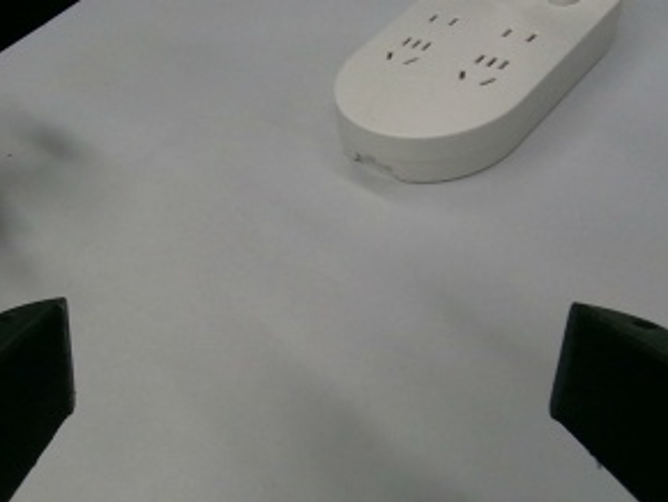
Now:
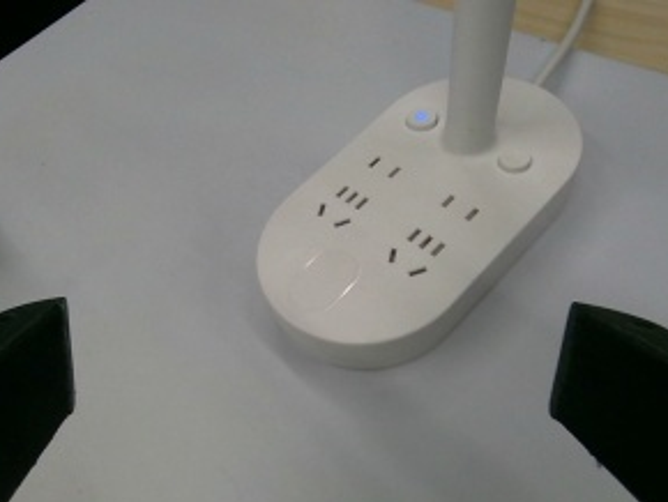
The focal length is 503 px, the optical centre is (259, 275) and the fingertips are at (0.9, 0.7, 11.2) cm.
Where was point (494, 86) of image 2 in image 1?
out of view
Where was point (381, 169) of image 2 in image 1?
[441, 21]
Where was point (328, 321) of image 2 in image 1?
[407, 124]
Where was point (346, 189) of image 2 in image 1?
[410, 39]
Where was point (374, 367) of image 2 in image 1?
[449, 176]
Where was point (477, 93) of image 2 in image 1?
out of view
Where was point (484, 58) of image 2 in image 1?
out of view
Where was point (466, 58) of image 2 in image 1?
out of view
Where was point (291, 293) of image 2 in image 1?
[370, 111]
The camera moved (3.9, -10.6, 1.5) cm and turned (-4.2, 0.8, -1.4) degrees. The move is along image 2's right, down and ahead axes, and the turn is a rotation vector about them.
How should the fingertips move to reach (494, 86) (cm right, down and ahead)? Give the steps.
Same point in image 1: out of view, so can't triangulate
Depth by eye ≈ 21.2 cm
Right of the camera ≈ 10.0 cm
Down from the camera ≈ -8.1 cm
Offset = (right, down, depth) - fingertips = (10.0, -8.1, 21.2) - (0.9, 0.7, 11.2) = (9.1, -8.8, 10.0) cm
If I closed now, would that point be between the fingertips? no
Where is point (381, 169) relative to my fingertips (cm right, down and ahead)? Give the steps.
Same point in image 1: (441, 21)
Lens distortion: small
Without the rotation = (441, 21) rotated by (4.2, -0.8, 1.4) degrees = (447, -21)
Shift in y = -21 - 169 = -190 px
Pixels from centre = -21 - 275 = -296 px
Depth = (focal length × move down - pixels from centre × move ahead) / shift = (503 × (-10.6) - (-296) × 1.5) / (-190) = (-5331.8 - (-444)) / (-190) = -4887.8 / (-190) = 25.7 cm
Right of the camera = (x - centre x) × depth / focal length = (381 - 259) × 25.7 / 503 = 6.2 cm
Down from the camera = (y - centre y) × depth / focal length = (169 - 275) × 25.7 / 503 = -5.4 cm
Offset = (right, down, depth) - fingertips = (6.2, -5.4, 25.7) - (0.9, 0.7, 11.2) = (5.3, -6.1, 14.5) cm
If I closed now, would that point be between the fingertips? no
